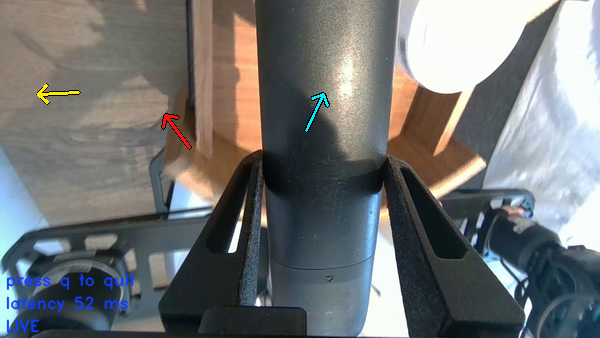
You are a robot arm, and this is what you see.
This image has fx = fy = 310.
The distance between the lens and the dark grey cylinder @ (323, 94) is ten centimetres.
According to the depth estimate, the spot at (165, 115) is eighty-two centimetres from the camera.
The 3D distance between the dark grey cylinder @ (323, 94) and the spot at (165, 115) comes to eighty-two centimetres.
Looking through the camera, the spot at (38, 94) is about seventy-two centimetres away.
